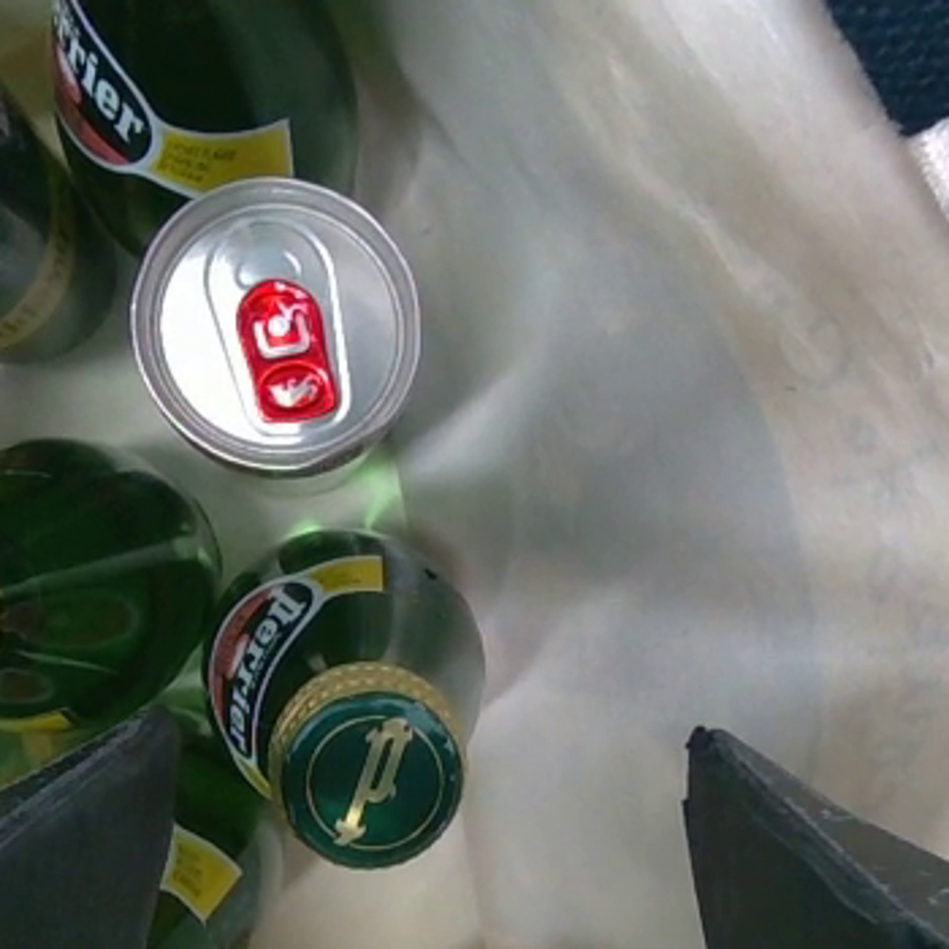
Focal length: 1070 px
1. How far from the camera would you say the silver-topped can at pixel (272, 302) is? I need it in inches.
7.4 inches
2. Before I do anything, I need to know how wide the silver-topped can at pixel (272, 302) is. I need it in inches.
2.0 inches
